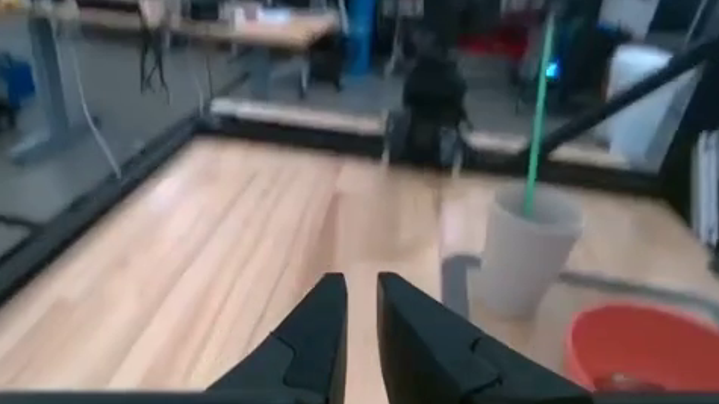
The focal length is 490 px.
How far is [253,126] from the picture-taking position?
80.8 cm

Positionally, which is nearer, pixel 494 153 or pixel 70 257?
pixel 70 257

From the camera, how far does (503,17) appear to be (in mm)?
551

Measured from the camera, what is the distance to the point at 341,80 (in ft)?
13.272

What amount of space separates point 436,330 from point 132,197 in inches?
23.46

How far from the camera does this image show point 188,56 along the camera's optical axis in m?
3.621

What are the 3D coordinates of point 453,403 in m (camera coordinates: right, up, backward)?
(0.012, -0.026, -0.062)

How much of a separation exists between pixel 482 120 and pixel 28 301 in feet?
11.351

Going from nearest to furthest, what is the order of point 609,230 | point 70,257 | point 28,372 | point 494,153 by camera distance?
point 28,372
point 70,257
point 609,230
point 494,153

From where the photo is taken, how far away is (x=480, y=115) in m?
3.671

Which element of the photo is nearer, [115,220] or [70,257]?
[70,257]

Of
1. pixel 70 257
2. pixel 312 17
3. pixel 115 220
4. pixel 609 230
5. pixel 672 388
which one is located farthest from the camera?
pixel 312 17

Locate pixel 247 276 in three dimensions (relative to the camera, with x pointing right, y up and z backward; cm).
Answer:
(-11.3, -7.5, -48.4)

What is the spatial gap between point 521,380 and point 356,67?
4175mm

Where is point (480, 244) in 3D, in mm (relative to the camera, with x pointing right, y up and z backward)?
(142, -50, -593)

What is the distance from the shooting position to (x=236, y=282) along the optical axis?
0.475 metres

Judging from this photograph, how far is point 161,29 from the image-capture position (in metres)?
1.943

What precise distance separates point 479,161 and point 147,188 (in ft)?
1.591

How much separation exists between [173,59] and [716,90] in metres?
3.547

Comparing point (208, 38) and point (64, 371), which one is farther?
point (208, 38)

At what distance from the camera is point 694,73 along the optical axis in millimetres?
697

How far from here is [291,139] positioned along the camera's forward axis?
0.788 meters

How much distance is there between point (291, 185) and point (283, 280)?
213 mm
